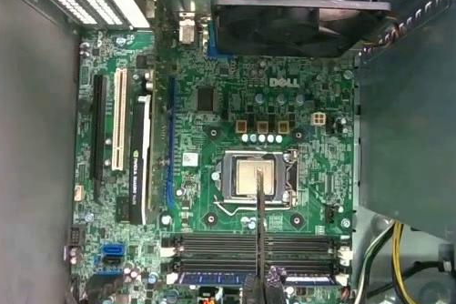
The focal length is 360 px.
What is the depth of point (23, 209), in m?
0.24
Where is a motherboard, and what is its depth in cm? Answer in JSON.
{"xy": [181, 122], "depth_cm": 31.8}
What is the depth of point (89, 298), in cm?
26.4
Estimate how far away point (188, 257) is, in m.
0.31
